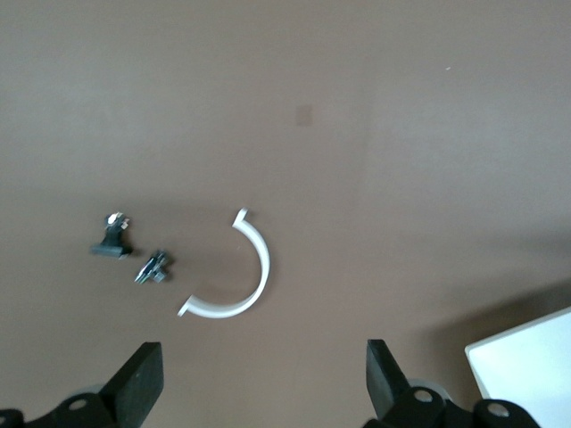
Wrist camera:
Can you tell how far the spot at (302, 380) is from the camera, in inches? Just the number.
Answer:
22.6
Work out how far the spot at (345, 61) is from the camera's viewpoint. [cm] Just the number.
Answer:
49.2
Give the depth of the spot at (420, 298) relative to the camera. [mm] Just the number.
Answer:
543
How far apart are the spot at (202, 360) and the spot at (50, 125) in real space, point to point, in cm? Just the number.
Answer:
44.1
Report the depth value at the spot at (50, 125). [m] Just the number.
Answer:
0.521
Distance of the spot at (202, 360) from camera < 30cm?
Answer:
No.
